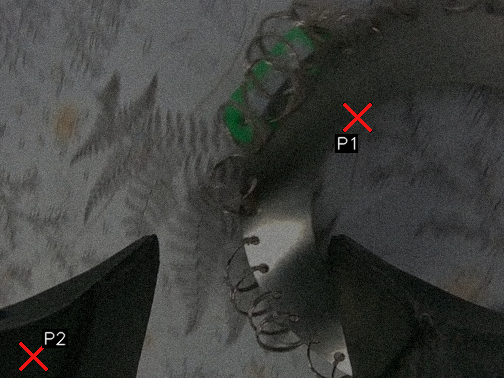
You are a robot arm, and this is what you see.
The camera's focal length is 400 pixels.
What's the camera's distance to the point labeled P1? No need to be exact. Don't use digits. Fourteen centimetres
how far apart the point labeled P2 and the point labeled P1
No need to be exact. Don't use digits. Twelve centimetres
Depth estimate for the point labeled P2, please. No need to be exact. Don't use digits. Six centimetres
